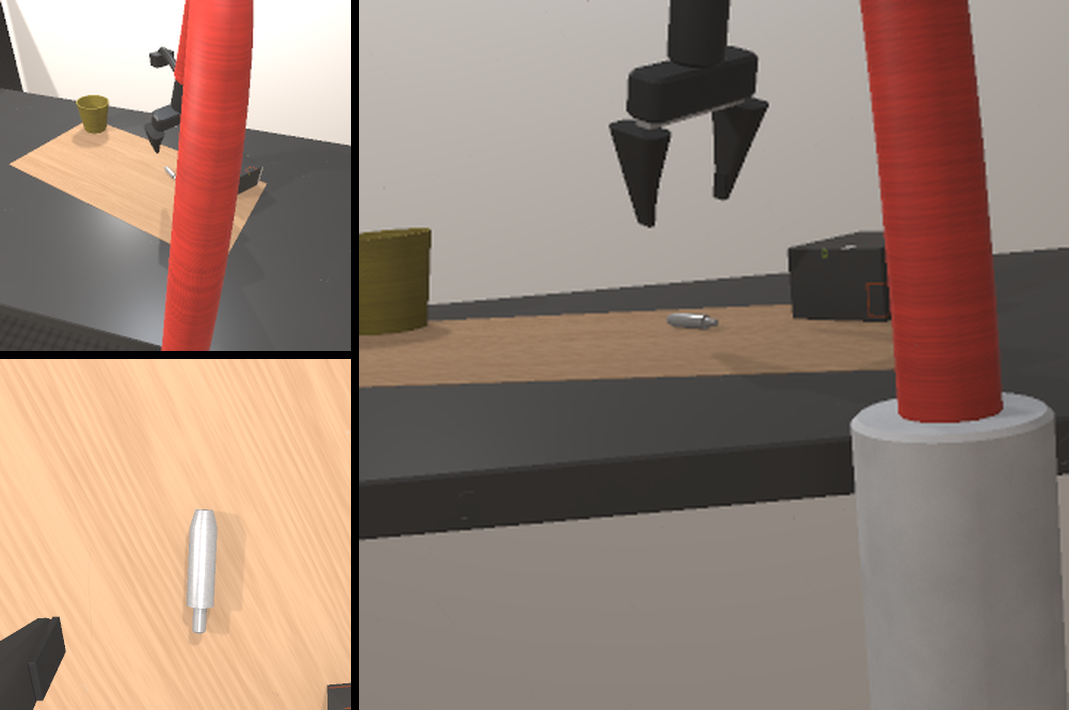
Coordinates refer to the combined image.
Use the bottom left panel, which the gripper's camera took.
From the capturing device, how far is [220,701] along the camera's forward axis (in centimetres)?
24.7

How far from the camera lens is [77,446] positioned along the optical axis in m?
0.238

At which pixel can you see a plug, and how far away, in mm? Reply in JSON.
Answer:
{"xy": [202, 566], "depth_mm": 231}

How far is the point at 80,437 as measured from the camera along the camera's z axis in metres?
0.238

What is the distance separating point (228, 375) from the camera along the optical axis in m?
0.235

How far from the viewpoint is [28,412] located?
0.777 feet

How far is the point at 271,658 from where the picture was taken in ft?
0.806

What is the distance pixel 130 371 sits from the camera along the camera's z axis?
235 millimetres

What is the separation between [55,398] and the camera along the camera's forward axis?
23.6 cm
